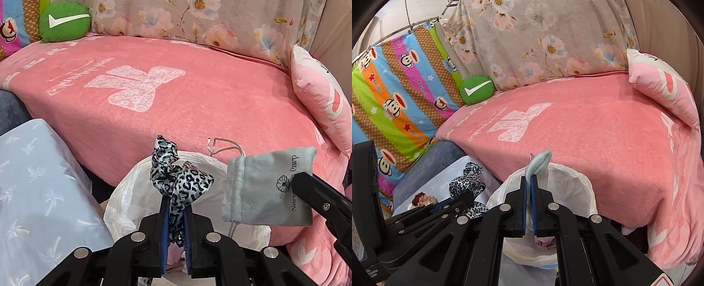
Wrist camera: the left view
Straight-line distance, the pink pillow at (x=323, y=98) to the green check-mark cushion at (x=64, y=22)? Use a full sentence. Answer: Measured point to point, the pink pillow at (x=323, y=98) and the green check-mark cushion at (x=64, y=22) are 52.1 inches apart.
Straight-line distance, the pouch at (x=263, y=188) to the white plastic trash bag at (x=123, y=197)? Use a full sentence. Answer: Measured point to point, the pouch at (x=263, y=188) and the white plastic trash bag at (x=123, y=197) are 7.9 inches apart.
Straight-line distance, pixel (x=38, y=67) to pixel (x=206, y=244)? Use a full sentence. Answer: Measured point to point, pixel (x=38, y=67) and pixel (x=206, y=244) are 32.5 inches apart.
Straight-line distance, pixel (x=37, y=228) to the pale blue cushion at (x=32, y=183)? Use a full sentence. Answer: Measured point to point, pixel (x=37, y=228) and the pale blue cushion at (x=32, y=183) are 3.8 inches apart.
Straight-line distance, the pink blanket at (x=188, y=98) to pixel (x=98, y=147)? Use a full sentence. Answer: Measured point to point, the pink blanket at (x=188, y=98) and pixel (x=98, y=147) are 10.0 inches apart.
